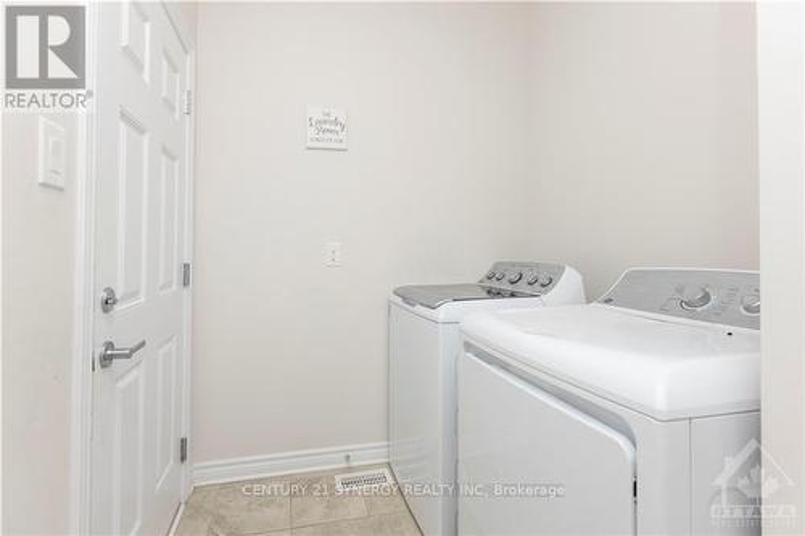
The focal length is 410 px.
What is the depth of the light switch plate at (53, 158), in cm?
79.3
